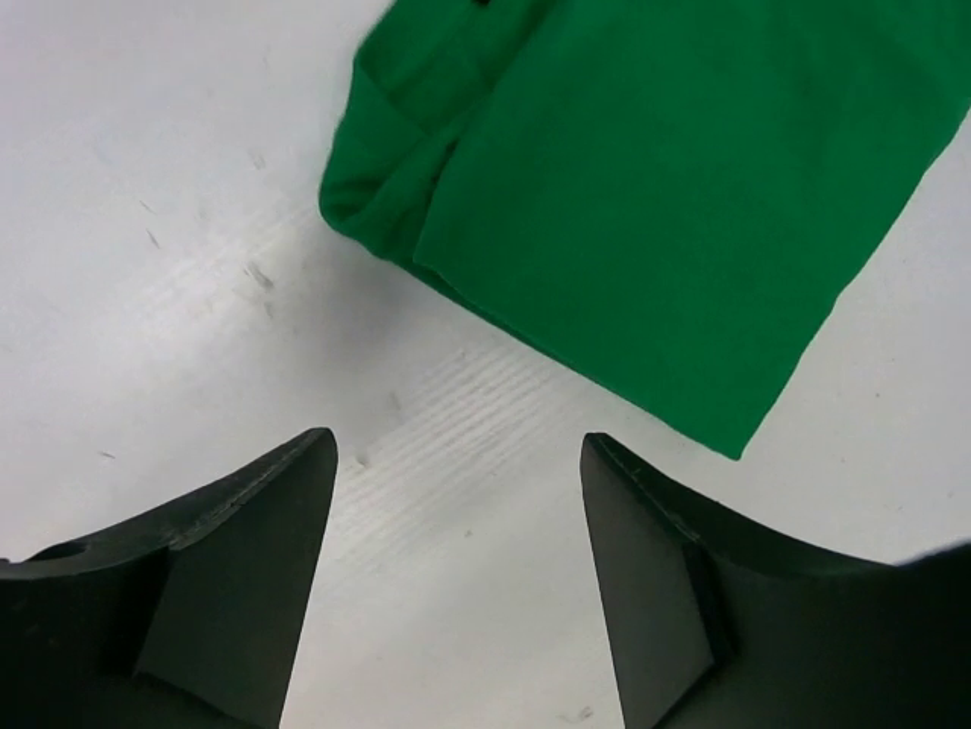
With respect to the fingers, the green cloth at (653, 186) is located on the right.
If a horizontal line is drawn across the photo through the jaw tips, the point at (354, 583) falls below it.
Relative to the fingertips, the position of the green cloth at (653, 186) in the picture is higher.
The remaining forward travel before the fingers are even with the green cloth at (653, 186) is 12.8 cm.
